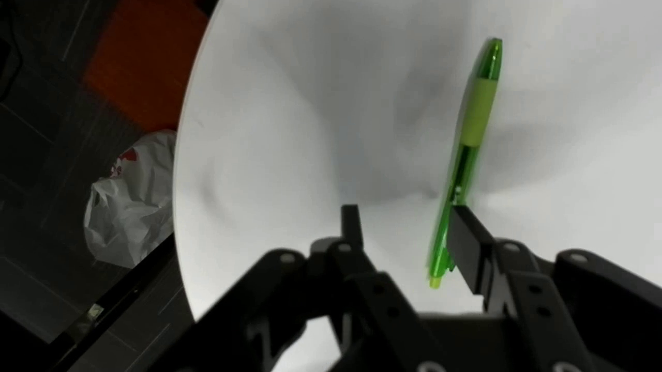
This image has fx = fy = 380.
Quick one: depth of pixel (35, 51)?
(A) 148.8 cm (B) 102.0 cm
(B) 102.0 cm
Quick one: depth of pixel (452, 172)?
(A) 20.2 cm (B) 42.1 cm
(A) 20.2 cm
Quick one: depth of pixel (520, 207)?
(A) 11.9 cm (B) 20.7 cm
(B) 20.7 cm
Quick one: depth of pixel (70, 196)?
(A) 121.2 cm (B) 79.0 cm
(A) 121.2 cm
